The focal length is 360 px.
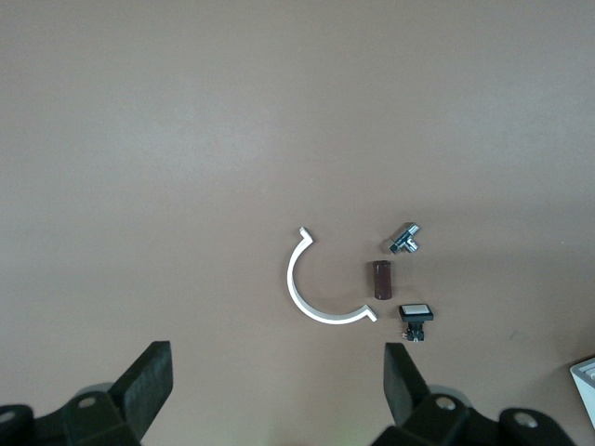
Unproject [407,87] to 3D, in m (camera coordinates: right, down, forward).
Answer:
(0.170, -0.221, 0.568)

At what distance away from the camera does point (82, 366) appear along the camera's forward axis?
676 mm

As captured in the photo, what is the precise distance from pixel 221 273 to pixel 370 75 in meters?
0.412

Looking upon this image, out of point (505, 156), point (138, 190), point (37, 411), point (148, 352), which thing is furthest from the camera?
point (37, 411)

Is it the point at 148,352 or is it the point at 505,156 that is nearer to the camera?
the point at 148,352

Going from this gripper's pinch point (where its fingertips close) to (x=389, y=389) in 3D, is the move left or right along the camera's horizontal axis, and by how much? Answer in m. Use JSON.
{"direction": "right", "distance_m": 0.046}

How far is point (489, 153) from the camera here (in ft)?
1.894

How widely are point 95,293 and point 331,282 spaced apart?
429 mm

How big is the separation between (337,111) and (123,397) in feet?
1.763

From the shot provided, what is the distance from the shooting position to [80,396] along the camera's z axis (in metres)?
0.111

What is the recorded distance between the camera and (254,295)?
636 mm

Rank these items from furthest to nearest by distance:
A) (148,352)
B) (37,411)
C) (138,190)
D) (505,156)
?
(37,411), (138,190), (505,156), (148,352)

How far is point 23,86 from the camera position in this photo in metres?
0.600

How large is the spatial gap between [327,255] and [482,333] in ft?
0.991

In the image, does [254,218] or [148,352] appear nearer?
[148,352]

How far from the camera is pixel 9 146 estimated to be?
2.023ft

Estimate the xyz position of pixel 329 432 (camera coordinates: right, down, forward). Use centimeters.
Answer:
(5.4, 38.5, 66.9)

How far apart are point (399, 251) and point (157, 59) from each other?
50.8 centimetres

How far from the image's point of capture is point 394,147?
58.4 cm

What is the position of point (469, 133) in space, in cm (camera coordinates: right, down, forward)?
(27.2, -15.0, 57.4)

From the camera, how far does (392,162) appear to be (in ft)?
1.927

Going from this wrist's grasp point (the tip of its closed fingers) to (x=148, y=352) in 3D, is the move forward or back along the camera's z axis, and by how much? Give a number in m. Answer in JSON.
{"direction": "back", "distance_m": 0.026}

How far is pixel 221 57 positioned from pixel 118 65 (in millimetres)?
173

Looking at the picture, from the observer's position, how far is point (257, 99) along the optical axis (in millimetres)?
583

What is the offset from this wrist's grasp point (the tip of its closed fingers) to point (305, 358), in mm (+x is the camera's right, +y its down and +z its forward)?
(19, 174, 484)

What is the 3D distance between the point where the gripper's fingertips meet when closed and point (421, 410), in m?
0.076

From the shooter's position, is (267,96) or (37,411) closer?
(267,96)
